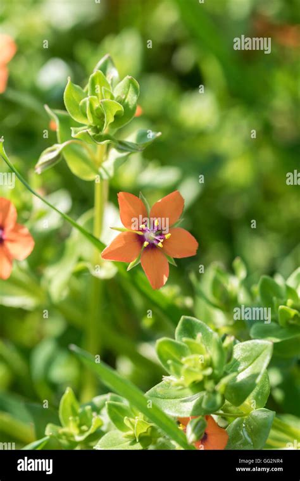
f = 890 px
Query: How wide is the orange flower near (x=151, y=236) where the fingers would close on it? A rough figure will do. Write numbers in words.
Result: One centimetre
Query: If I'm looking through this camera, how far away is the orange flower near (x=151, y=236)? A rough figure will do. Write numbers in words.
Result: Eleven centimetres
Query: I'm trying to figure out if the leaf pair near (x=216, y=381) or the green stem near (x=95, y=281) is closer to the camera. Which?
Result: The leaf pair
